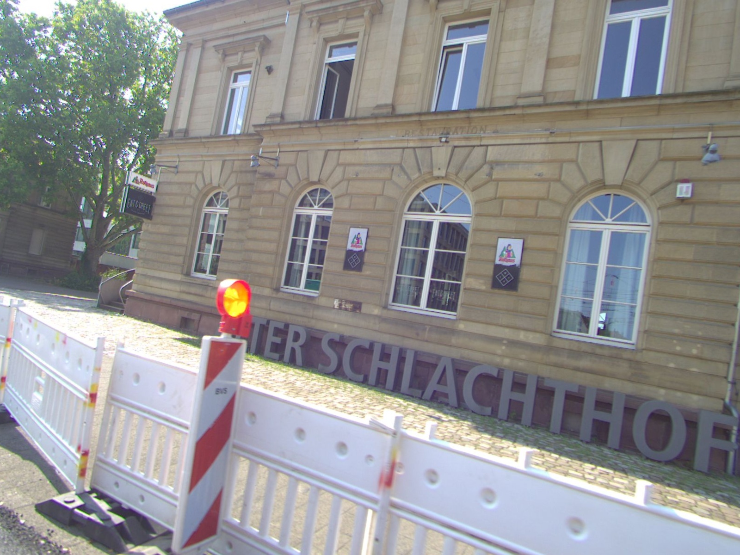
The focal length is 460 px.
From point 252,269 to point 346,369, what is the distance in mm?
4088

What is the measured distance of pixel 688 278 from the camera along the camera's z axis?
7827 mm

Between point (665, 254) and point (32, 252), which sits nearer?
point (665, 254)

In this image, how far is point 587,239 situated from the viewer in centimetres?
935

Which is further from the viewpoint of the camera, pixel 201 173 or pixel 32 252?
pixel 32 252

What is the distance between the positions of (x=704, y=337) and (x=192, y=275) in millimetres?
12907

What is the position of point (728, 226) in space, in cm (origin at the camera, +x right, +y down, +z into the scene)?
(573, -79, 770)

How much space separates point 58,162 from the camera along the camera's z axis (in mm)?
27350

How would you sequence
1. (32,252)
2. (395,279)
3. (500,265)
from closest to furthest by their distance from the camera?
1. (500,265)
2. (395,279)
3. (32,252)

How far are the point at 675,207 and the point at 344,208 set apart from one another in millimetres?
6509

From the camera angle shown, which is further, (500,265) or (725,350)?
(500,265)

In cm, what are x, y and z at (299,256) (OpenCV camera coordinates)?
(-191, -54, 1233)

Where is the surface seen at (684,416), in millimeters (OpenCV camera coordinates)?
(4789, 2055, 7212)

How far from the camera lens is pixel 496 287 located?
9136 mm

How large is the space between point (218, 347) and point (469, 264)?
6.53 meters

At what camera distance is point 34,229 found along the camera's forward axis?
36.1 m

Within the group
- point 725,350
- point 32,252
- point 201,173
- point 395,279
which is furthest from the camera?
point 32,252

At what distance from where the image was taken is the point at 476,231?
9.52 metres

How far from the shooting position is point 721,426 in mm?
7256

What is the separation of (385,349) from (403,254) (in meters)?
2.44

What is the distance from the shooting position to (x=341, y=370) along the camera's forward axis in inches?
406

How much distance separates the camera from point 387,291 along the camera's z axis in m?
10.3

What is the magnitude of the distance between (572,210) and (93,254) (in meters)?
36.0
